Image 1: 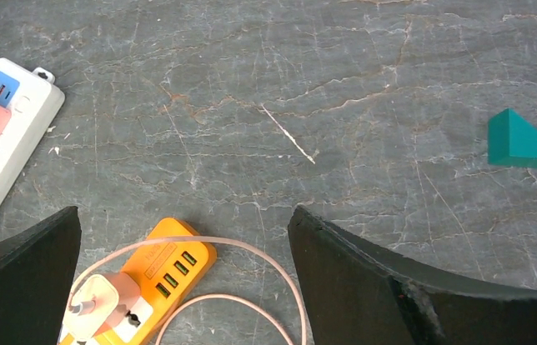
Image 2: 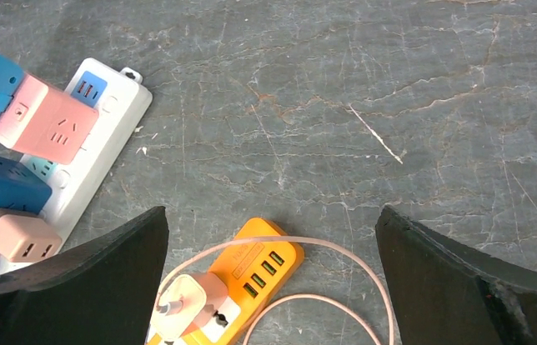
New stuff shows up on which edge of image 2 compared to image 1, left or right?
Left
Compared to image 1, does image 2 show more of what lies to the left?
Yes
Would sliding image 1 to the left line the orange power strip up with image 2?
No
